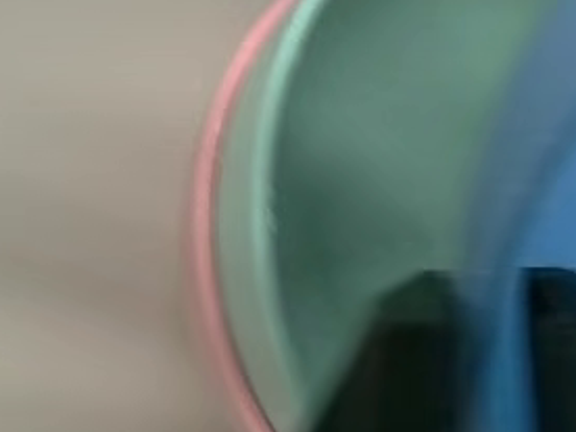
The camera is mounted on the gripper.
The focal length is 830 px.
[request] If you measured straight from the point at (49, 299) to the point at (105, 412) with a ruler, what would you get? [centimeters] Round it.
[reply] Roughly 3 cm
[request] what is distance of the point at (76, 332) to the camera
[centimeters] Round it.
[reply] Roughly 19 cm
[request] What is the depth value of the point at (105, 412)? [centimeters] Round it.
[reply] Roughly 19 cm
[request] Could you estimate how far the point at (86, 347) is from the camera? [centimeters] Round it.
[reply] Roughly 19 cm
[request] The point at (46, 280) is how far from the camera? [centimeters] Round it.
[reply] Roughly 19 cm
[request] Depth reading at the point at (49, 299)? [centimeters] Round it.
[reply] Roughly 19 cm
